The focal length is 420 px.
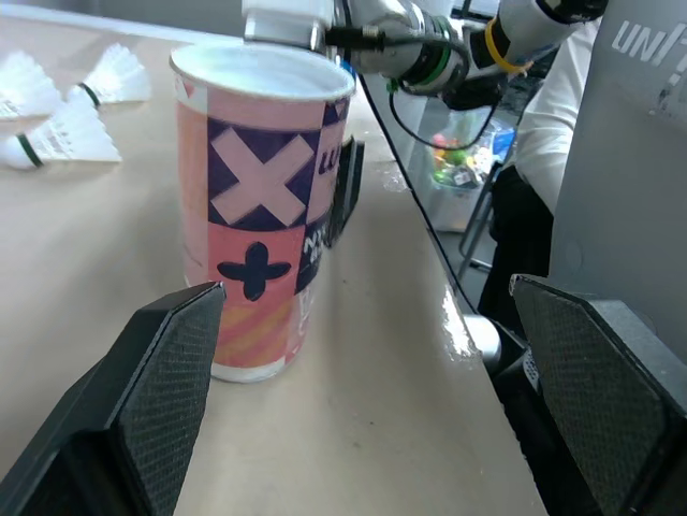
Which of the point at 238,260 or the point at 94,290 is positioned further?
the point at 94,290

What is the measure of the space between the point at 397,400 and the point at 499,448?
55 mm

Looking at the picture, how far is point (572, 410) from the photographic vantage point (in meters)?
0.078

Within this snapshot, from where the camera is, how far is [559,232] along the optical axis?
0.314 m

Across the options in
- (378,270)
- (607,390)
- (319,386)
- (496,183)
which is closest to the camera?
(607,390)

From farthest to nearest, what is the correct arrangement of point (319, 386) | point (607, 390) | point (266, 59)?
point (319, 386) → point (266, 59) → point (607, 390)

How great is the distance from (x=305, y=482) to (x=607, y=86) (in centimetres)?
29.1

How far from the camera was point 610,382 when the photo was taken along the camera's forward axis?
6.8 centimetres

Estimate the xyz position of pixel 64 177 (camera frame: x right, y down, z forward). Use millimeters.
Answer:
(-223, -63, 330)

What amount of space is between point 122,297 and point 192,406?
0.626 feet

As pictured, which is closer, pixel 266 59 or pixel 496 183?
pixel 266 59

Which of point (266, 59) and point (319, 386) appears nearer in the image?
point (266, 59)

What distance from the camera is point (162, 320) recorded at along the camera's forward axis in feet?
0.240

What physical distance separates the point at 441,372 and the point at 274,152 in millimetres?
162

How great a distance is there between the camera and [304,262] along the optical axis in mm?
183

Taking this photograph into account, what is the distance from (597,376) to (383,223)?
0.298m

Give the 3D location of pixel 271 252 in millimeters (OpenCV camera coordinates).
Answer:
(-30, -2, 169)

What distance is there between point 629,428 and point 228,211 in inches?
5.33

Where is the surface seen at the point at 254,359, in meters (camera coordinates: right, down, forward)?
(-0.044, 0.049, 0.203)

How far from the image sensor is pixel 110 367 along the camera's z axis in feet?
0.211

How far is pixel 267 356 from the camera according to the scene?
8.08 inches

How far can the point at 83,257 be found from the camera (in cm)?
26.2

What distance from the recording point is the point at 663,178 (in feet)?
0.723
